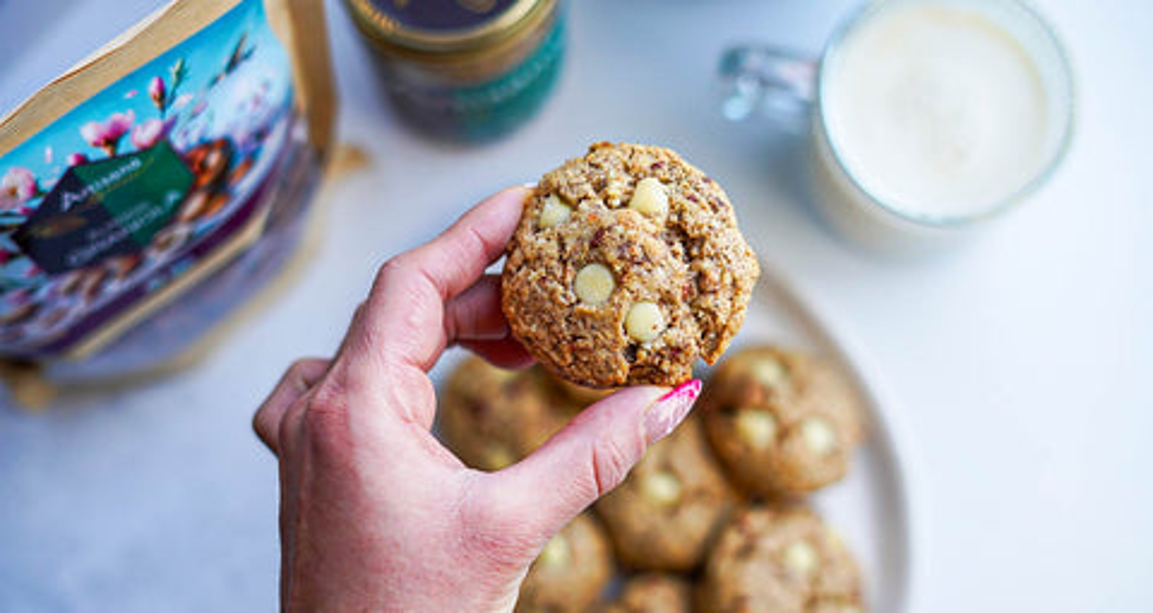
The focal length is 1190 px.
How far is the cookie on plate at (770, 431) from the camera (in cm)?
43.8
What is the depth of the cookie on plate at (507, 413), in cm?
43.8
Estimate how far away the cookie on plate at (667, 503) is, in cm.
44.6
